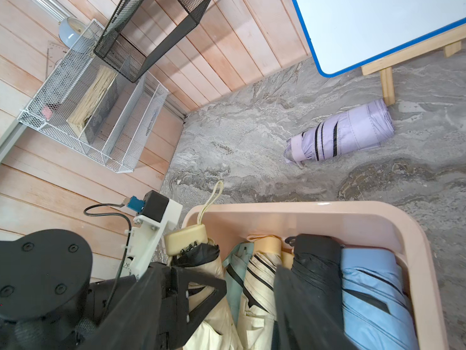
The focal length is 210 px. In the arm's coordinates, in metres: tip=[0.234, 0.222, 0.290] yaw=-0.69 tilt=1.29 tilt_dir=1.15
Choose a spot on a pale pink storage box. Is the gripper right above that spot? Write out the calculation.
Pale pink storage box: pixel (418, 234)
Where the gripper would land: (359, 322)
Gap right in the image ≈ 0.076 m
Gap up in the image ≈ 0.041 m
Image right, in the arm's axes = (cos(yaw), sin(yaw)) = (cos(-0.69), sin(-0.69)) = (0.771, -0.637)
Image up, in the arm's axes = (-sin(yaw), cos(yaw)) = (0.637, 0.771)
Move = gap right · image right + gap up · image up = 0.076 · (0.771, -0.637) + 0.041 · (0.637, 0.771) = (0.085, -0.017) m
Goal = tip + move = (0.234, 0.222) + (0.085, -0.017) = (0.319, 0.205) m
Length of the move = √(0.085² + (-0.017)²) = 0.087 m
Lined up (within 0.02 m)? 0.087 ≥ 0.02, so no
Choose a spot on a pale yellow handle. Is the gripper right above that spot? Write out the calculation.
Pale yellow handle: pixel (187, 237)
Where the gripper would land: (359, 322)
Gap right in the image ≈ -0.117 m
Gap up in the image ≈ 0.072 m
Image right, in the arm's axes = (cos(yaw), sin(yaw)) = (cos(-0.69), sin(-0.69)) = (0.771, -0.637)
Image up, in the arm's axes = (-sin(yaw), cos(yaw)) = (0.637, 0.771)
Move = gap right · image right + gap up · image up = -0.117 · (0.771, -0.637) + 0.072 · (0.637, 0.771) = (-0.044, 0.130) m
Goal = tip + move = (0.234, 0.222) + (-0.044, 0.130) = (0.190, 0.352) m
Length of the move = √((-0.044)² + 0.130²) = 0.137 m
Lined up (within 0.02 m)? 0.137 ≥ 0.02, so no
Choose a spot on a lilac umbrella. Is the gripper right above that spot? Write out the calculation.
Lilac umbrella: pixel (342, 133)
Where the gripper would land: (359, 322)
Gap right in the image ≈ 0.061 m (as if seen from straight overhead; perspective puts the point's pixel left of the landing spot)
Gap up in the image ≈ 0.239 m
Image right, in the arm's axes = (cos(yaw), sin(yaw)) = (cos(-0.69), sin(-0.69)) = (0.771, -0.637)
Image up, in the arm's axes = (-sin(yaw), cos(yaw)) = (0.637, 0.771)
Move = gap right · image right + gap up · image up = 0.061 · (0.771, -0.637) + 0.239 · (0.637, 0.771) = (0.199, 0.145) m
Goal = tip + move = (0.234, 0.222) + (0.199, 0.145) = (0.433, 0.367) m
Length of the move = √(0.199² + 0.145²) = 0.246 m
Lined up (within 0.02 m)? 0.246 ≥ 0.02, so no
